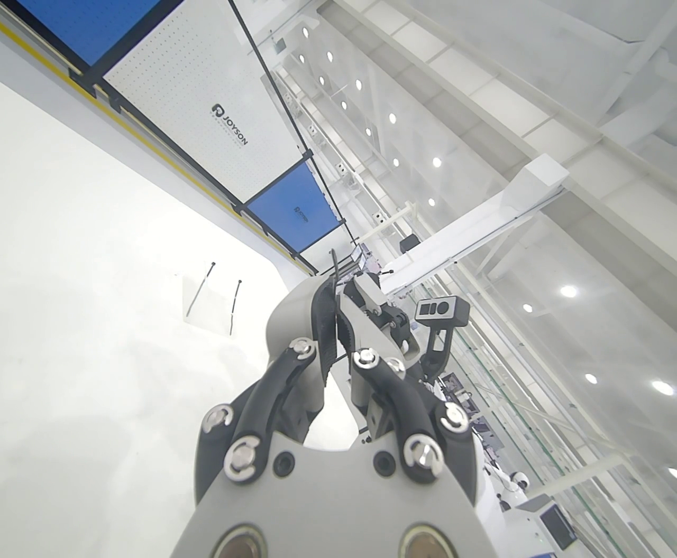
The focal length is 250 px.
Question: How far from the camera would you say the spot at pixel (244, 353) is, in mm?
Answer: The depth is 406 millimetres.

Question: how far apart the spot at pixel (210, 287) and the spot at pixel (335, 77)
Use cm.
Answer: ~620.2 centimetres

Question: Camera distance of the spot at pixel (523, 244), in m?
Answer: Depth: 3.509 metres.

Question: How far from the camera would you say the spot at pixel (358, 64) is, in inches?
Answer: Approximately 168.8 inches.

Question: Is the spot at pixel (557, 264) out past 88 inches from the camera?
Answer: Yes.

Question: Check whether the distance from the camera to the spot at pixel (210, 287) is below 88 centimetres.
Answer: Yes.

